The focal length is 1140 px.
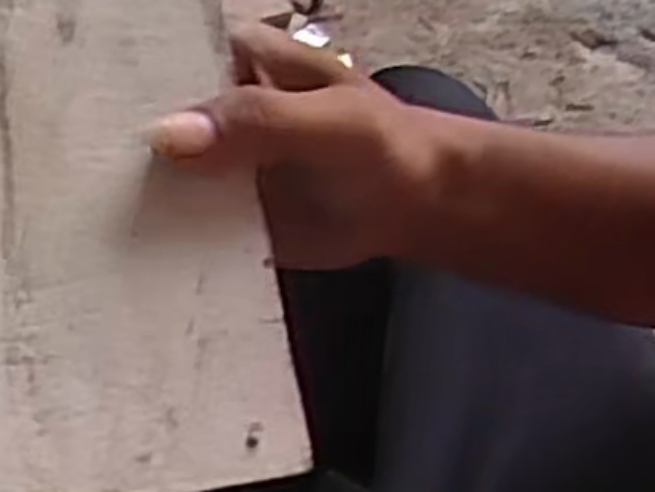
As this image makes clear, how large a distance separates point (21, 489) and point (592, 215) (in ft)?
0.816

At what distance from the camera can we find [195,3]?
0.322 m

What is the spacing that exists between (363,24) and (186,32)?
0.859m

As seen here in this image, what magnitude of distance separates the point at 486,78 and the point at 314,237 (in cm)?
82.0

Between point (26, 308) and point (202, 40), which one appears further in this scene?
point (202, 40)

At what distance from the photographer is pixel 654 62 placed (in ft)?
3.955

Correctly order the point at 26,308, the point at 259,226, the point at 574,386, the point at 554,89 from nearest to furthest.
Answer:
the point at 26,308 < the point at 259,226 < the point at 574,386 < the point at 554,89

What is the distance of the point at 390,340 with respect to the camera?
0.618 metres

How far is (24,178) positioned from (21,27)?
0.043m

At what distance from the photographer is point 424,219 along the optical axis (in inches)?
15.18

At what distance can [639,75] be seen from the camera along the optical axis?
1.192 meters

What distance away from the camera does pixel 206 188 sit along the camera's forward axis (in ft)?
0.995

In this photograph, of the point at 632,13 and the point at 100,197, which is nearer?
the point at 100,197

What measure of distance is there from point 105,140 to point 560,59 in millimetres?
949

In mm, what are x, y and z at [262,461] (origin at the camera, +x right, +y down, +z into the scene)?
(-17, 55, 290)

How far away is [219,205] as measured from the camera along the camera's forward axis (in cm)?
30.6

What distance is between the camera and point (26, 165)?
11.44 inches

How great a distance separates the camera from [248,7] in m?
1.127

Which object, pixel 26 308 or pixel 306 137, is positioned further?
pixel 306 137

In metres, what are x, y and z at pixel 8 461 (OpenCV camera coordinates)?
(-0.075, 0.051, 0.267)

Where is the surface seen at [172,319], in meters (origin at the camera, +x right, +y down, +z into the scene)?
(-0.040, 0.019, 0.293)

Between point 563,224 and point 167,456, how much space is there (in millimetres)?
203

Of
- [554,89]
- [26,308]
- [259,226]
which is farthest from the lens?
[554,89]
